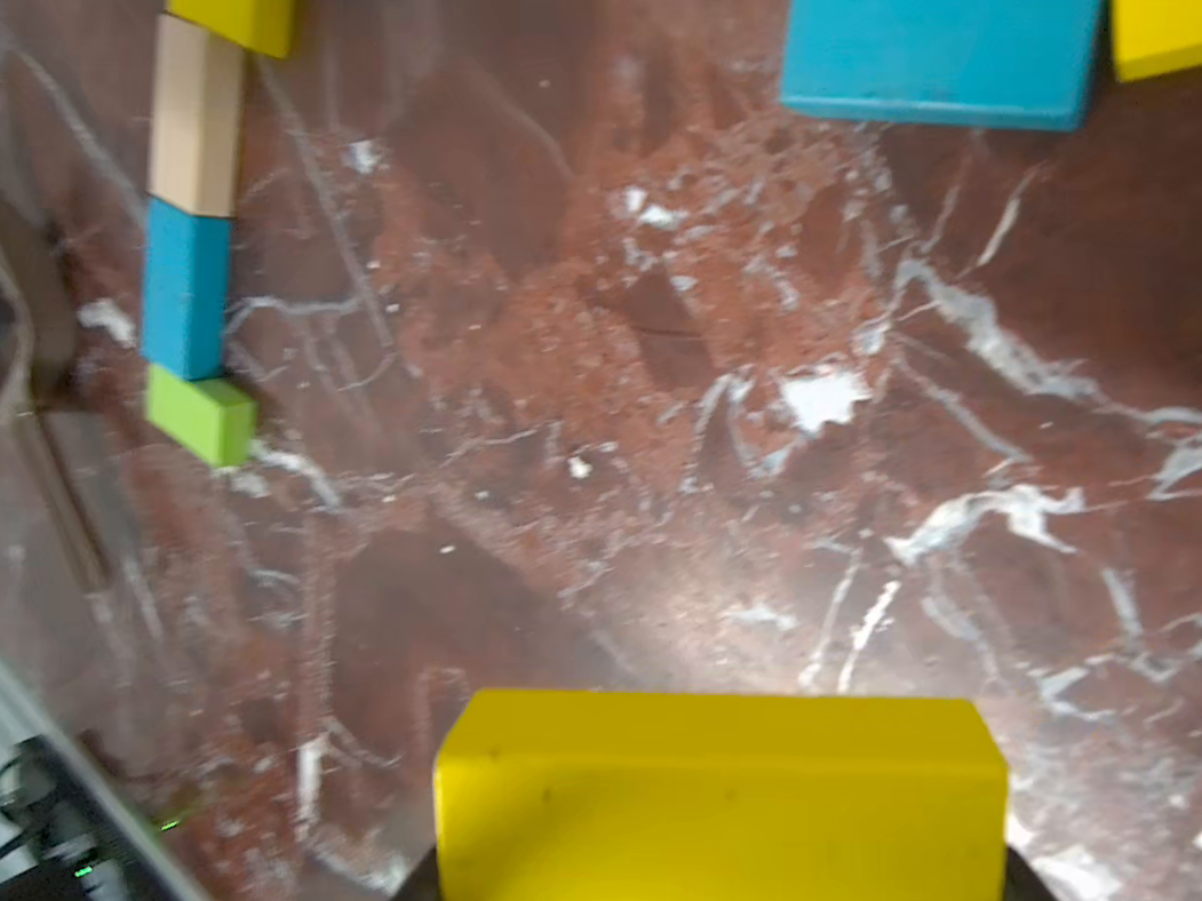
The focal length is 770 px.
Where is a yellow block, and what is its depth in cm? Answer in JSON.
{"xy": [698, 855], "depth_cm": 8.1}
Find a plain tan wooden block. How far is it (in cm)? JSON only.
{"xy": [194, 61], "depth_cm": 26.8}
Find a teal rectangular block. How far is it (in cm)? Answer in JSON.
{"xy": [934, 32], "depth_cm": 15.0}
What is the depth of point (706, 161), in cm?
19.4
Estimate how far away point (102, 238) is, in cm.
34.1
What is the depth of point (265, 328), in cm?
29.1
